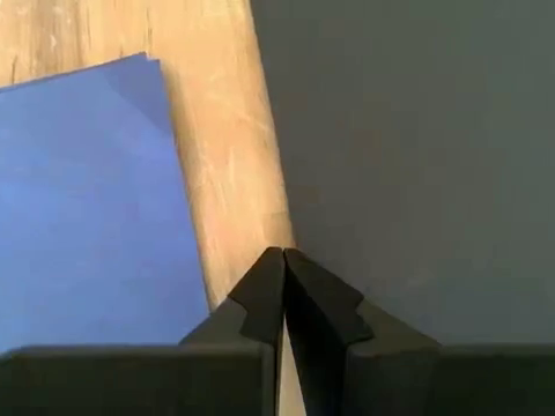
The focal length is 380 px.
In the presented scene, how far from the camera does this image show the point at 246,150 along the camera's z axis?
120 mm

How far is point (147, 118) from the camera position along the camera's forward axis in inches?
4.71

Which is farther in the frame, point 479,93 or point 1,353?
point 479,93

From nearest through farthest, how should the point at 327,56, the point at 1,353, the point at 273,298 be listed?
1. the point at 273,298
2. the point at 1,353
3. the point at 327,56

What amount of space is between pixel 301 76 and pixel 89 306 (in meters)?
0.099

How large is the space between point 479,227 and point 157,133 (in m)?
0.104

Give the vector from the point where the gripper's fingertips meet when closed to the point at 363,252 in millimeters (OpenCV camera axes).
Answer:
(23, -5, 5)

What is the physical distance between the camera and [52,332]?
0.346 feet

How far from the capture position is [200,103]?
0.122 metres

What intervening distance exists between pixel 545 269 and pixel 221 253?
0.313 ft

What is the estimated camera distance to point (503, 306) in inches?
4.39

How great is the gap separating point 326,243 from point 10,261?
3.82 inches

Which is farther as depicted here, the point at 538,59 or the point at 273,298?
the point at 538,59

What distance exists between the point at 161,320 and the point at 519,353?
9.4 centimetres

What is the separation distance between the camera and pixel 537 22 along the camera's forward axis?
13.4 centimetres

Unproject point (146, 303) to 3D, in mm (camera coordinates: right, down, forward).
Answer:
(-39, 28, 109)

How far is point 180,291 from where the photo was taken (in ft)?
0.361

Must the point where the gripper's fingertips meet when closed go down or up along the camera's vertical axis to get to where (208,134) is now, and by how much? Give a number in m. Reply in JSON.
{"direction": "up", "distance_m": 0.042}

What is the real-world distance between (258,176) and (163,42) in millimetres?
58

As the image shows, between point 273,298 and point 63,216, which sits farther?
point 63,216

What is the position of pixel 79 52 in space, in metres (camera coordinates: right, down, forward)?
(-0.069, -0.054, 0.124)

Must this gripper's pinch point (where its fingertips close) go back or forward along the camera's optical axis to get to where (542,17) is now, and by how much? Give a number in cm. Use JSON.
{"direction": "forward", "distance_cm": 2.5}

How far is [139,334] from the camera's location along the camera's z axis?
0.107 metres

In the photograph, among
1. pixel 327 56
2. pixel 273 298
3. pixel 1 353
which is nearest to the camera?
pixel 273 298

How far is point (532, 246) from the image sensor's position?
116 mm

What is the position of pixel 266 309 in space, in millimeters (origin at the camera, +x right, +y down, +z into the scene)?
(-2, 19, 69)

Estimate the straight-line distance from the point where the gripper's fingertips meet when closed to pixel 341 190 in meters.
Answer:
0.031
